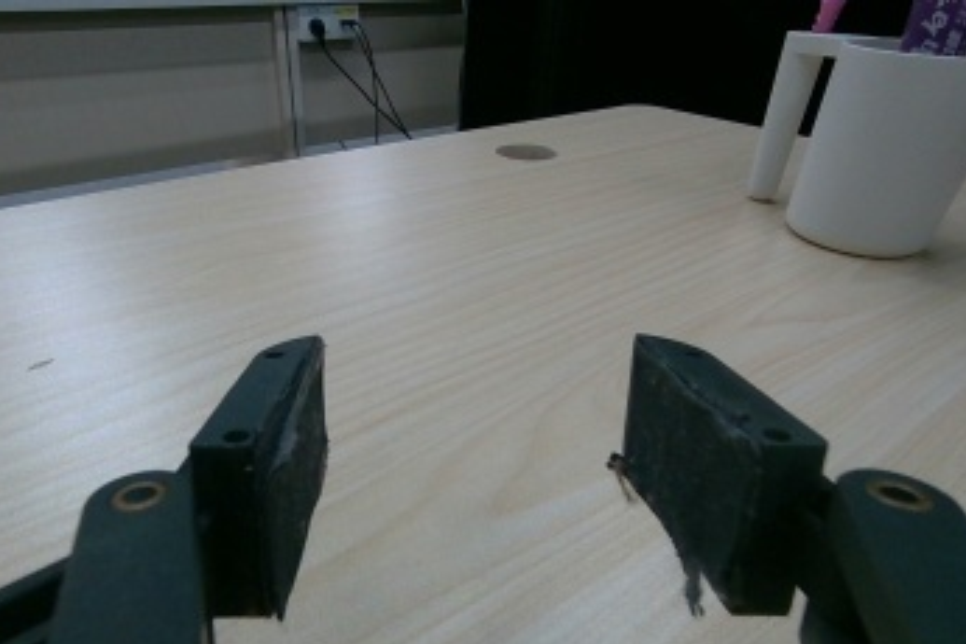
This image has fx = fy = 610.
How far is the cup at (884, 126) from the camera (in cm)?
28.4
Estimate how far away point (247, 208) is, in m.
0.36
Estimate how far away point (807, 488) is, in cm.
7.0
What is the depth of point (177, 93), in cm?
139.4
